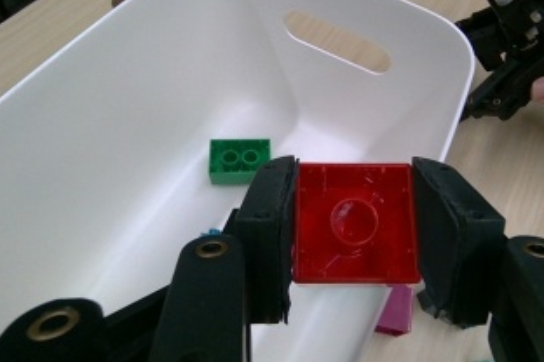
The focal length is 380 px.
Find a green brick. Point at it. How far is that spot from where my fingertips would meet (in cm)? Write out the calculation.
Where the fingertips would meet: pixel (354, 195), depth ≈ 11.4 cm
Green brick: pixel (239, 155), depth ≈ 31.0 cm
Forward = object depth − fingertip depth = 31.0 − 11.4 = 19.6 cm
Right of the fingertips ≈ -7.7 cm
Down from the fingertips ≈ -2.0 cm
Distance = √(forward² + right² + down²) = √(19.6² + (-7.7)² + (-2.0)²) = 21.2 cm
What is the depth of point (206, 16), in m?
0.26
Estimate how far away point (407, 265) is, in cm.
9.9
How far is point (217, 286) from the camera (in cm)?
6.1
